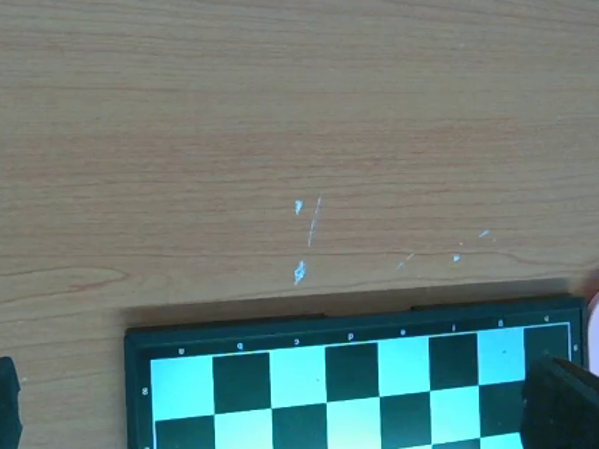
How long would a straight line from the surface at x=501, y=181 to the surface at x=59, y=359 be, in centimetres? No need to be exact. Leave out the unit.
28
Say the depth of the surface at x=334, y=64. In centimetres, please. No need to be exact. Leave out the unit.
32
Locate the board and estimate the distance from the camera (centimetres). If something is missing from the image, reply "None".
x=356, y=416, 32 cm
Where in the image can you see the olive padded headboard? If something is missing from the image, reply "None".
None
